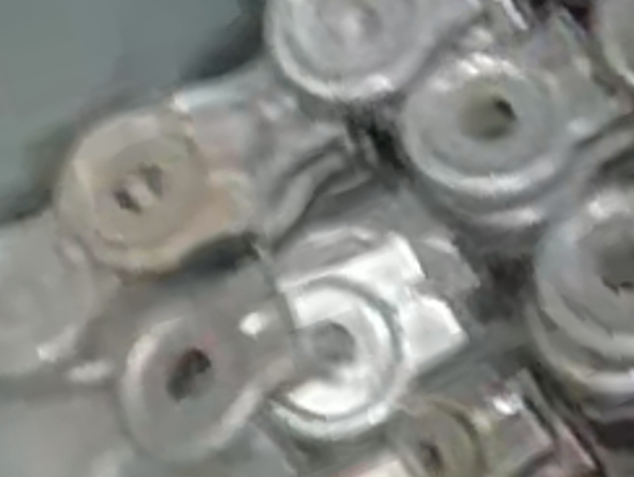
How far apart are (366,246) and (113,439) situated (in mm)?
175

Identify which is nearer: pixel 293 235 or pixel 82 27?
pixel 82 27

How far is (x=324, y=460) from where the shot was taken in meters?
0.815

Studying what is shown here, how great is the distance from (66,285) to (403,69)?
224mm

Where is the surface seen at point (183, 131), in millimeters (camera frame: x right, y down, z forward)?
(-73, -59, 825)

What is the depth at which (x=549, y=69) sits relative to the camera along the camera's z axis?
82.4 centimetres

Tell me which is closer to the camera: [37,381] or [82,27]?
[82,27]

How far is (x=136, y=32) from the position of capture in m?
0.809

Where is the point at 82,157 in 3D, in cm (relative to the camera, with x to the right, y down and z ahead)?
(-12.8, -4.5, 82.9)

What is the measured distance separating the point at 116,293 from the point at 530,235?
234mm

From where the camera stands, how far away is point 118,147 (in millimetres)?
830

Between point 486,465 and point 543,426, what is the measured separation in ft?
0.126

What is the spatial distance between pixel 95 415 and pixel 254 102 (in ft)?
0.646

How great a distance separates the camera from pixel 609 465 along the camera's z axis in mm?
833

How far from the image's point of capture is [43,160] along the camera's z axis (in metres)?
0.829

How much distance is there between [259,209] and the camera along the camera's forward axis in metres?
0.825

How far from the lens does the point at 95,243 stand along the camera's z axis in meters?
0.843

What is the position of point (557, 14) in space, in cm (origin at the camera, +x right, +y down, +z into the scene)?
(13.5, -12.7, 83.0)

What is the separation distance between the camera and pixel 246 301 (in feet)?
2.659

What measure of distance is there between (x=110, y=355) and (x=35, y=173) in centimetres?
11.0
